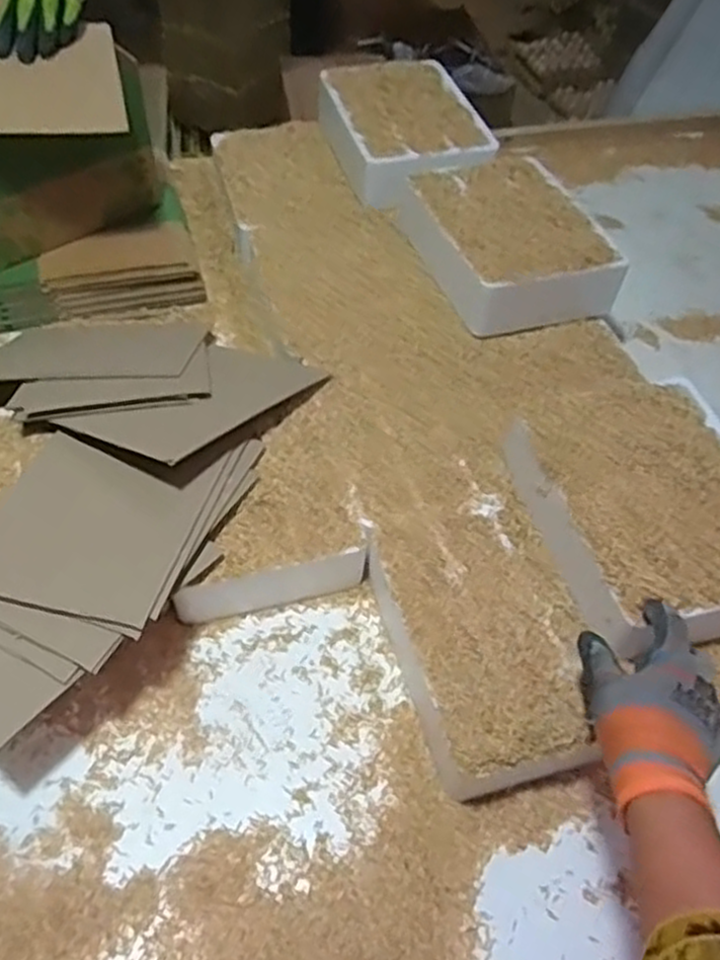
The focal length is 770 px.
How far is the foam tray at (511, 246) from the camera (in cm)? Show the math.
Edges: (396, 208), (626, 271)
Real size ≈ 28.9 cm
Apparent size = √((626 - 396)² + (271 - 208)²) = 238 px
Depth = focal length × real size / apparent size = 770 × 28.9 / 238 = 93.5 cm
